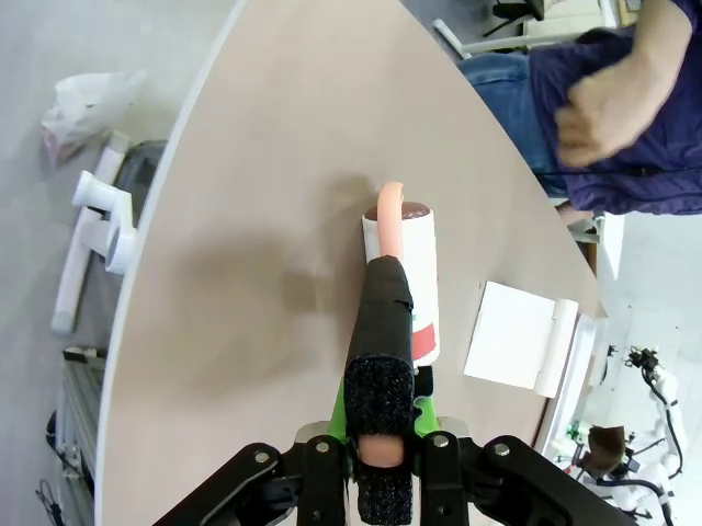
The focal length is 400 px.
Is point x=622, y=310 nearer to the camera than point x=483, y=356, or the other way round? point x=483, y=356
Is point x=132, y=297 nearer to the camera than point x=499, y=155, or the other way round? point x=132, y=297
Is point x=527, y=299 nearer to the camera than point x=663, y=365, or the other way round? point x=527, y=299
